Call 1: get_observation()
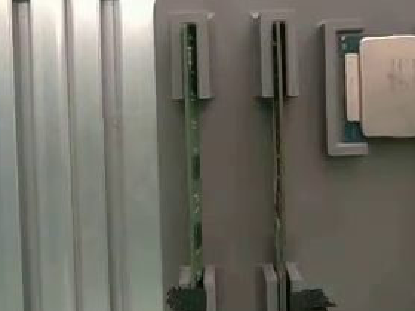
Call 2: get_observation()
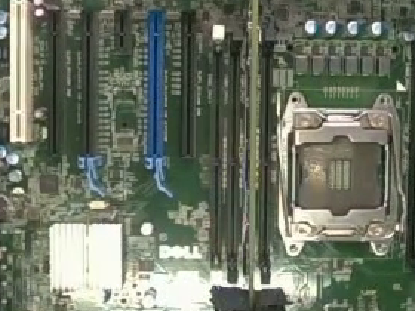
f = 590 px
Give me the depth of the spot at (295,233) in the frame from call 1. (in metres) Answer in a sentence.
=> The camera is separated from the spot at (295,233) in the frame from call 1 by 0.262m.
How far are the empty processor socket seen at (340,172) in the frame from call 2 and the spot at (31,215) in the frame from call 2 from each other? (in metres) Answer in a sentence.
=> distance from the empty processor socket seen at (340,172) in the frame from call 2 to the spot at (31,215) in the frame from call 2 is roughly 0.196m
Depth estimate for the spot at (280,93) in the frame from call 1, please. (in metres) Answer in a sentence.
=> The distance from the camera to the spot at (280,93) in the frame from call 1 comes out to 0.230m.
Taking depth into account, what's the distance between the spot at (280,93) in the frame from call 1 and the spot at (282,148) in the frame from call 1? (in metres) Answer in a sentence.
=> Measured point to point, the spot at (280,93) in the frame from call 1 and the spot at (282,148) in the frame from call 1 are 0.022m apart.
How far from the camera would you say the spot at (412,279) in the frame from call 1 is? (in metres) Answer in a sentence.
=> The camera is separated from the spot at (412,279) in the frame from call 1 by 0.264m.
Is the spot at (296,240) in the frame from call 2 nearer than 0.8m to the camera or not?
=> yep
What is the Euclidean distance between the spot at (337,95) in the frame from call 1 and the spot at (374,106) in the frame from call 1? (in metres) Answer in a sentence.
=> Taking depth into account, the spot at (337,95) in the frame from call 1 and the spot at (374,106) in the frame from call 1 are 0.016m apart.
